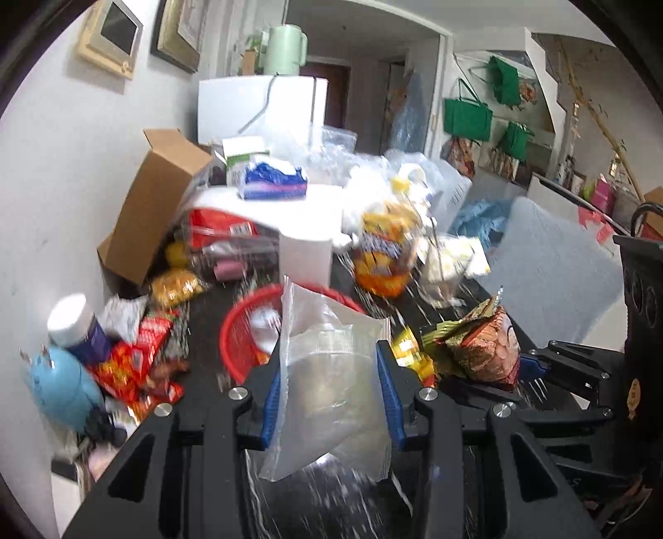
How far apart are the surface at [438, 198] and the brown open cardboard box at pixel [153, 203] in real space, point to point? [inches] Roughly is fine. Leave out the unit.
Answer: 28
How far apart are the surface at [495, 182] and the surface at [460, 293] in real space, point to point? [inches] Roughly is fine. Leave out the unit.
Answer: 76
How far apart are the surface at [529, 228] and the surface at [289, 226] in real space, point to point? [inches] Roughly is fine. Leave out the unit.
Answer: 27
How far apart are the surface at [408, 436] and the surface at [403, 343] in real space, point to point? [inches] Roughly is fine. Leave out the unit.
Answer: 10
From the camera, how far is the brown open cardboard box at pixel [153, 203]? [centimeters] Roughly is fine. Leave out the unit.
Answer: 31
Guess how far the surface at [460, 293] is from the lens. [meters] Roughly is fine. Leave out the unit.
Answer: 0.47
